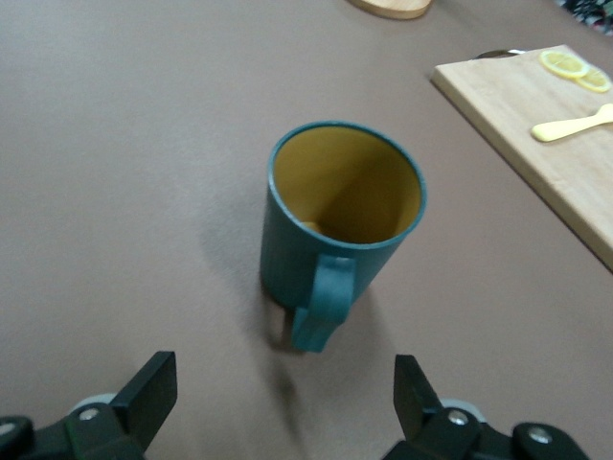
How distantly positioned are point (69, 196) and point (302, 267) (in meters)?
0.184

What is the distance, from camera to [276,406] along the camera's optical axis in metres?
0.210

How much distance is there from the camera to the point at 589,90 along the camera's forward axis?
1.466 feet

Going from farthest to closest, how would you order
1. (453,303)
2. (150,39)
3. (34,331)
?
1. (150,39)
2. (453,303)
3. (34,331)

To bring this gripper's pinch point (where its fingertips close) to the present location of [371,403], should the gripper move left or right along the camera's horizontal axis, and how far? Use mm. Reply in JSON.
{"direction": "right", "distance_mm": 47}

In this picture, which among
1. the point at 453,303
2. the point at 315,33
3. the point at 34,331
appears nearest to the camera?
the point at 34,331

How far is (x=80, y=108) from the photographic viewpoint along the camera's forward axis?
0.306 metres

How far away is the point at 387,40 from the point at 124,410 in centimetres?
47.8

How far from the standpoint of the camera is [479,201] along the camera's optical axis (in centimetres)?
33.1

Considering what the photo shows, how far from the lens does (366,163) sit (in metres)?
0.222

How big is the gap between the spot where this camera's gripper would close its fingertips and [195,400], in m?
0.072

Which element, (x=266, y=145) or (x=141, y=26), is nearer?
(x=266, y=145)

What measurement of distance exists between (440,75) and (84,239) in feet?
1.260

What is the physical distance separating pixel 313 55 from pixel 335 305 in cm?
33.8

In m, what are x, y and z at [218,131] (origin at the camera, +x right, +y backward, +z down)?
(-0.078, -0.319, -0.088)

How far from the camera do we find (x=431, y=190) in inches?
12.90

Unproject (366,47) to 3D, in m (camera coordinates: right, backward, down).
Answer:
(0.068, -0.440, -0.222)

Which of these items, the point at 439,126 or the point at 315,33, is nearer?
the point at 439,126

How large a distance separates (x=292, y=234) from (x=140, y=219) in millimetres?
139

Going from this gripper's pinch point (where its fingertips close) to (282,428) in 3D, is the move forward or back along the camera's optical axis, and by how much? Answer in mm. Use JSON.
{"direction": "forward", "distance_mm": 40}

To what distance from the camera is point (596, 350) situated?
26.8 cm

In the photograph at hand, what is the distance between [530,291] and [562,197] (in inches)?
4.25

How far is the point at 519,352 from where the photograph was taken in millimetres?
256

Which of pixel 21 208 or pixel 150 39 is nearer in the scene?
pixel 21 208

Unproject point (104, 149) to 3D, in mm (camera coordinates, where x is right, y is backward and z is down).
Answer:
(-159, -287, -66)

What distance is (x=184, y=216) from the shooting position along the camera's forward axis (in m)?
0.268

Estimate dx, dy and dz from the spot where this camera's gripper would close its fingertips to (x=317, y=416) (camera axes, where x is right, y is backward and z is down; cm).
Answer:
(1.5, -4.7, 4.2)
